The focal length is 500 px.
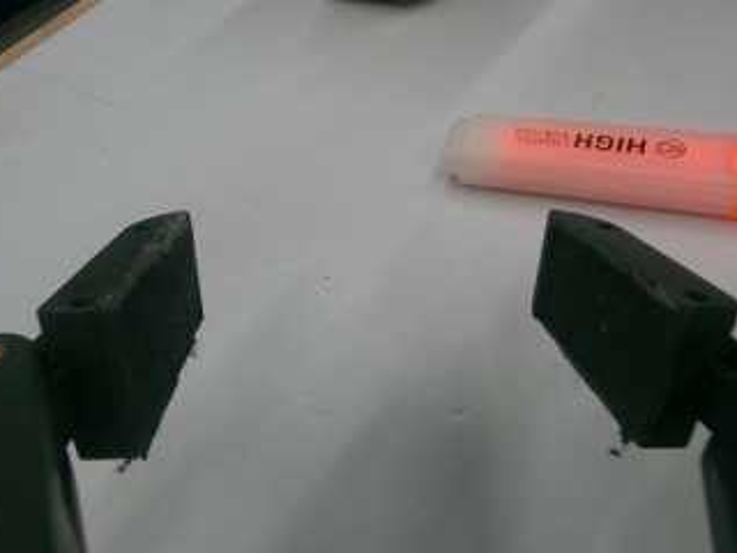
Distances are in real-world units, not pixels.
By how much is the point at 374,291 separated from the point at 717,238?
0.10 meters

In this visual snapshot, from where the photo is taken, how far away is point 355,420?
130 mm

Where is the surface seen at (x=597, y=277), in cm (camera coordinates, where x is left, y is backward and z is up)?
(-4.1, -9.1, 0.0)

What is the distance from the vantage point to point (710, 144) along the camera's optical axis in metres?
0.14

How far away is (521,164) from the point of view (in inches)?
6.09

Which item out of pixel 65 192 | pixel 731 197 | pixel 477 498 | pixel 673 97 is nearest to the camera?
pixel 477 498

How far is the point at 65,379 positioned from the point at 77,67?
0.30m

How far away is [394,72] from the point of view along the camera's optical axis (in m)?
0.22

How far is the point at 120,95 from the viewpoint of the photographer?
0.27m

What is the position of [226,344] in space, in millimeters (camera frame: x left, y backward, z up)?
(44, -153, -21)

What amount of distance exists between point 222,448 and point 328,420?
30mm

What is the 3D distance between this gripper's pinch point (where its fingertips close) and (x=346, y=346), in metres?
0.04

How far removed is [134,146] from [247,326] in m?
0.13

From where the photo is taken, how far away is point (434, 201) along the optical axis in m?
0.17

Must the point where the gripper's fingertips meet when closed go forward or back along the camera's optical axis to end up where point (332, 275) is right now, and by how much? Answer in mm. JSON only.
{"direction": "forward", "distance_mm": 53}

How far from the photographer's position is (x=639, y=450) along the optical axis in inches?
4.44

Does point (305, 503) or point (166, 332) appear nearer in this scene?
point (166, 332)

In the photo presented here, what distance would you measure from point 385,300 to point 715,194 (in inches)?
3.67

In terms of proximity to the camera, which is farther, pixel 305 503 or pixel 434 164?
pixel 434 164

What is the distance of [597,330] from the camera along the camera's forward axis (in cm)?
9.2

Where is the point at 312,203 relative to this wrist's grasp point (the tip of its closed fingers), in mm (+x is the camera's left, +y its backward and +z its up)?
(20, -74, 22)

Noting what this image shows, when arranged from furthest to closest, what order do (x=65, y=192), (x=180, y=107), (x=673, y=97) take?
(x=180, y=107)
(x=65, y=192)
(x=673, y=97)

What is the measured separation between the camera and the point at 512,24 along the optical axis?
0.22 metres

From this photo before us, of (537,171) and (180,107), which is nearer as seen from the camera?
(537,171)

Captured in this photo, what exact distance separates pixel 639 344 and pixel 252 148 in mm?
171

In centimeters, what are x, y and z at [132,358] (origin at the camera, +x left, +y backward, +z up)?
(3.8, -7.7, -1.3)

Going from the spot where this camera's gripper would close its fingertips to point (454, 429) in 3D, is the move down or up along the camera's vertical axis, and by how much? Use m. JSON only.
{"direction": "down", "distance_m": 0.042}
